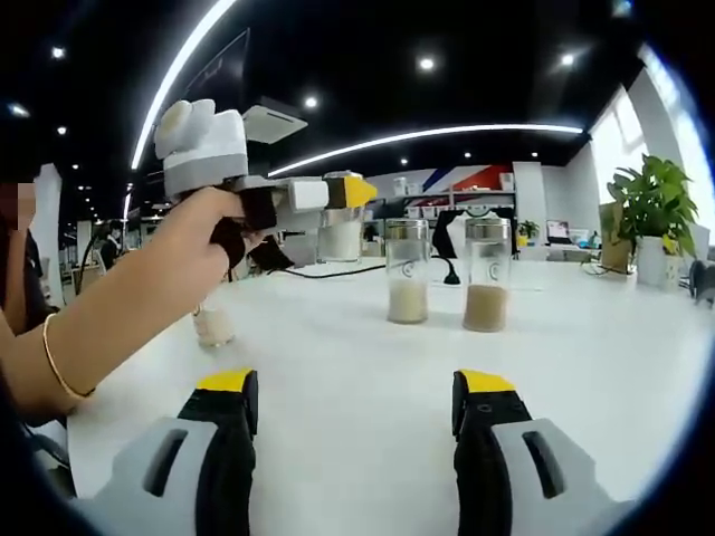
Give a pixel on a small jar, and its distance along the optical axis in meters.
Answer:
(212, 324), 0.204 meters

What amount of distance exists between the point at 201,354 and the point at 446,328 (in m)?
0.263

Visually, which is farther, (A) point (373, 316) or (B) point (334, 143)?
(B) point (334, 143)

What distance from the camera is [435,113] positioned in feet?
10.036

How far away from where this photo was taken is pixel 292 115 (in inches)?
101.13

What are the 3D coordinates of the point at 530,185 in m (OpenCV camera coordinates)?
(3.614, -1.683, 3.641)

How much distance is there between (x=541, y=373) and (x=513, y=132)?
4993 mm

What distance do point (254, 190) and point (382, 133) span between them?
177.79 inches

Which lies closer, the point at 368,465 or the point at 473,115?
the point at 368,465

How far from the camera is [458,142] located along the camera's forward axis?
4.063m

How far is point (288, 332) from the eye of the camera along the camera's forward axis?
25.8 cm

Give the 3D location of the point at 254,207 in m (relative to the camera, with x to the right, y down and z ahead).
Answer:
(-0.068, -0.041, 0.147)

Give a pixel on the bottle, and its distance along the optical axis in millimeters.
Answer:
(341, 237), 222 millimeters

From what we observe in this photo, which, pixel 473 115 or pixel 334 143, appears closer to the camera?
pixel 473 115

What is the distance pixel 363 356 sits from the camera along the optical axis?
19.9cm

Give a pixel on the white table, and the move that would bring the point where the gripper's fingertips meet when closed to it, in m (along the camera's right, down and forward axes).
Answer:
[358,336], offset (-0.008, 0.018, 0.115)

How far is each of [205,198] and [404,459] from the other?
0.184 m

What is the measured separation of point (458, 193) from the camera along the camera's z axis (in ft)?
15.024

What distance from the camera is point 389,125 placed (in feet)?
11.774

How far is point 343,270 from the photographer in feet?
2.450
